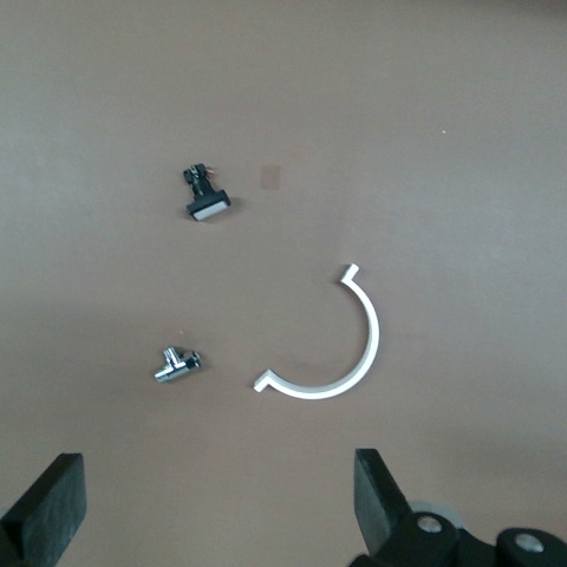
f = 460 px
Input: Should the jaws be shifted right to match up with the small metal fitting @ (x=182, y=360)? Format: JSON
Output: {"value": false}
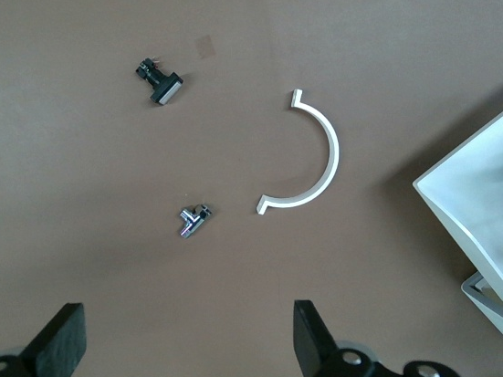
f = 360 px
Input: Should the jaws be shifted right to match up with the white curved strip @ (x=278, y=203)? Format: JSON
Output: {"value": true}
